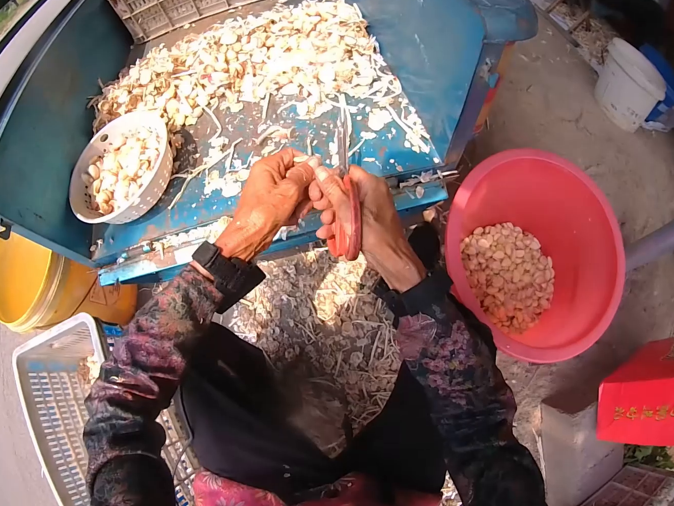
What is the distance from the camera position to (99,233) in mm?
439

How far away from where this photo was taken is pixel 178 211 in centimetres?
43.7

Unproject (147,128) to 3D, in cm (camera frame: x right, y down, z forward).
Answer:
(-32.8, -22.3, 44.7)

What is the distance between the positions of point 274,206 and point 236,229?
1.66 inches

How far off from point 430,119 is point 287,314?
54.2cm

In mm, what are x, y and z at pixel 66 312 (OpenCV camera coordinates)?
(-586, 137, 488)

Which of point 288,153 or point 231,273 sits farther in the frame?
point 288,153

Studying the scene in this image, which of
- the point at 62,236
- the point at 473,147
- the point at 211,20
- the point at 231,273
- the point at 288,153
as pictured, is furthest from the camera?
the point at 473,147

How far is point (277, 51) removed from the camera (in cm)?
51.1

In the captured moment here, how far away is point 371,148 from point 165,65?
0.412 meters

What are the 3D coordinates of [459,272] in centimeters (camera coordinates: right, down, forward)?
(19.1, 3.0, 45.9)

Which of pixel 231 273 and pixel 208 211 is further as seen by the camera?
pixel 208 211

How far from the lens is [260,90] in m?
0.490

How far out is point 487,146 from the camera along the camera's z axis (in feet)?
2.689

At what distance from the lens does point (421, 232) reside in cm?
77.0

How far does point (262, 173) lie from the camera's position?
0.968ft

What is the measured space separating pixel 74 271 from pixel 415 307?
0.667 meters

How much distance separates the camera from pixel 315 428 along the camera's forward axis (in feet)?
2.054

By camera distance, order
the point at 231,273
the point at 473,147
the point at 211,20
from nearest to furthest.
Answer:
1. the point at 231,273
2. the point at 211,20
3. the point at 473,147

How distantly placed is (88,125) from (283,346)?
667mm

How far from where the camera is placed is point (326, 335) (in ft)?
2.415

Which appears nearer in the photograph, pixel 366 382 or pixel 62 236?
pixel 62 236

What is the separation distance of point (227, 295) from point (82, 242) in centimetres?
34.6
